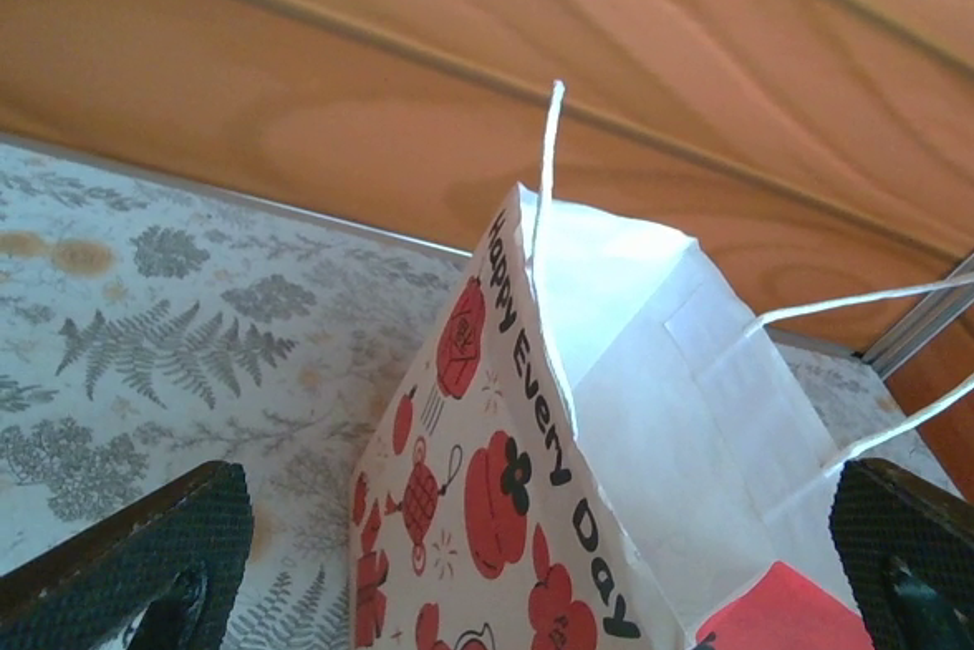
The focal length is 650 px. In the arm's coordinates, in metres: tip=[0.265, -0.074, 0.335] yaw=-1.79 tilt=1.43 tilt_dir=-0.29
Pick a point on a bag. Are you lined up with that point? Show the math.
Bag: at (520, 534)
Spot straight below the gripper: below the picture
Offset right in the picture ≈ 0.053 m
Offset up in the picture ≈ 0.077 m
Picture right, in the arm's axes = (cos(yaw), sin(yaw)) = (cos(-1.79), sin(-1.79)) = (-0.217, -0.976)
Picture up, in the arm's axes = (-sin(yaw), cos(yaw)) = (0.976, -0.217)
Move = offset right * picture right + offset up * picture up = 0.053 * (-0.217, -0.976) + 0.077 * (0.976, -0.217) = (0.064, -0.068) m
New position = tip + move = (0.265, -0.074) + (0.064, -0.068) = (0.329, -0.142) m
Distance to move = sqrt(0.064^2 + (-0.068)^2) = 0.093 m
Lined up (within 0.02 m)? 0.093 >= 0.02, so no
